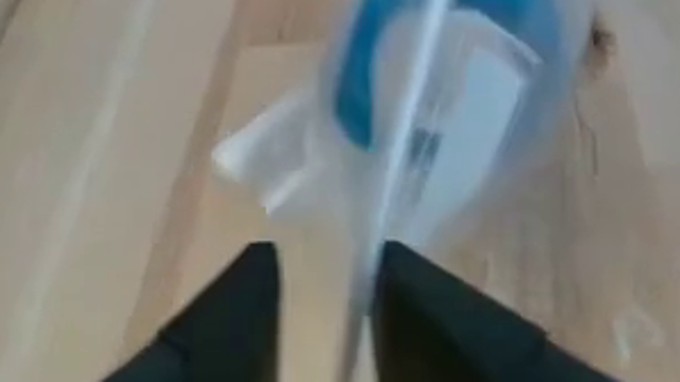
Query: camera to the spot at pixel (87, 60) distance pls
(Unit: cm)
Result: about 29.4 centimetres
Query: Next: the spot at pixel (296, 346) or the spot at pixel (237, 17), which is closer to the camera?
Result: the spot at pixel (296, 346)
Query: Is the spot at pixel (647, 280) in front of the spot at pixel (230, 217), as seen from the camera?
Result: yes
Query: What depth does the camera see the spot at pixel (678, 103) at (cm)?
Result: about 23.4 centimetres
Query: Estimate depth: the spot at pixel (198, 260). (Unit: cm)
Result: about 22.4 centimetres
